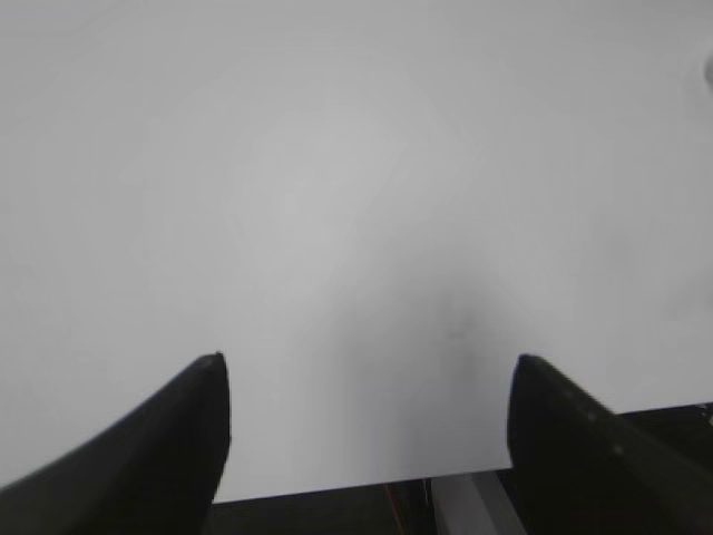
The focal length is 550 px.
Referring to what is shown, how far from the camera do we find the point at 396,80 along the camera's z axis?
13.03 inches

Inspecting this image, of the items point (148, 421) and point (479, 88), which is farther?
point (479, 88)

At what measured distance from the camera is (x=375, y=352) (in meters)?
0.320

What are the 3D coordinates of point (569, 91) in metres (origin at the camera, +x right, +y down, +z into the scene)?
(0.128, -0.094, 0.331)

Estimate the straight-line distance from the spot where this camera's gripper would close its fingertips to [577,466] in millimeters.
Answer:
47

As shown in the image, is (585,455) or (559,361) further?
(559,361)

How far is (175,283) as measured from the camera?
322 mm

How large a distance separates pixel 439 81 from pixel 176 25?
0.162 m

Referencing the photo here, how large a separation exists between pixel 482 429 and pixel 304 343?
0.114 meters

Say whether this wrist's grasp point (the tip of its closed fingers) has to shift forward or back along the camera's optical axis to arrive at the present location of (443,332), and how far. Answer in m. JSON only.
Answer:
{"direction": "forward", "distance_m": 0.200}

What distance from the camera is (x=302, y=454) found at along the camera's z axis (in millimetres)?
316

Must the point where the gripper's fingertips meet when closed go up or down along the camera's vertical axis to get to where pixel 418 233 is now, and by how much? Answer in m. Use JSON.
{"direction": "up", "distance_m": 0.041}

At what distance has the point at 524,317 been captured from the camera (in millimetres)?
320

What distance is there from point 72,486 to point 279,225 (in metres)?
0.258

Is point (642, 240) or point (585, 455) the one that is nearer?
point (585, 455)

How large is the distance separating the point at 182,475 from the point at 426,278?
240 mm

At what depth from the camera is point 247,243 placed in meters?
0.324

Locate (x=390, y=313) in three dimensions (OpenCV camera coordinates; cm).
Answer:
(2.0, 3.8, 32.1)

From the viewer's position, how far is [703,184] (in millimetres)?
327

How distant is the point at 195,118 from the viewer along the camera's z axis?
1.080 feet

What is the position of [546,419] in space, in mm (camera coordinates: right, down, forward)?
(34, 31, 99)

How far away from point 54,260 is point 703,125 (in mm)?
392

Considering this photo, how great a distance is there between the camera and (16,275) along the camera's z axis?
322 mm

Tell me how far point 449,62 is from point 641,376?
0.215m

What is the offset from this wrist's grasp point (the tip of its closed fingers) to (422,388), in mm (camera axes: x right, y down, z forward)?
(36, 49, 197)
